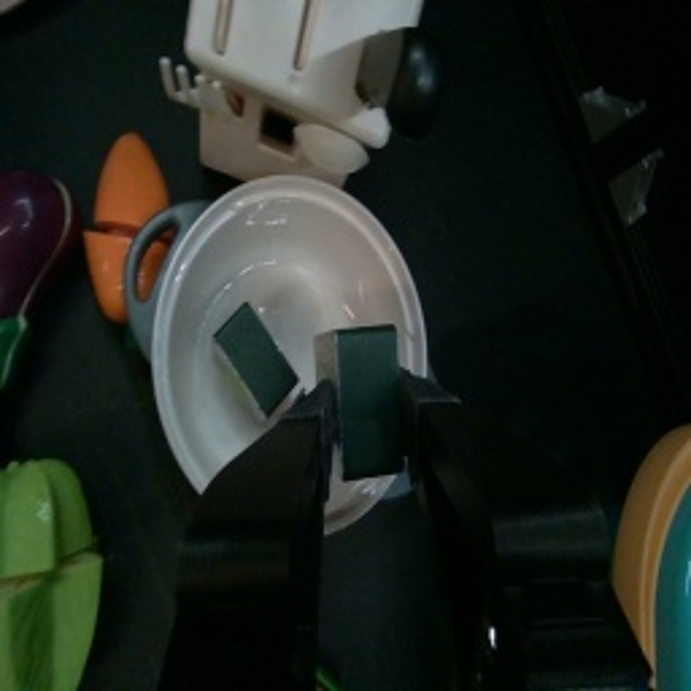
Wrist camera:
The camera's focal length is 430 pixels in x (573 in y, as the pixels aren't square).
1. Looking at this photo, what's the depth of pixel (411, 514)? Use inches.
10.5 in
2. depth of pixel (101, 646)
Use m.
0.221 m
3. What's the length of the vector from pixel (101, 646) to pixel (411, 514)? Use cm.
18.0 cm
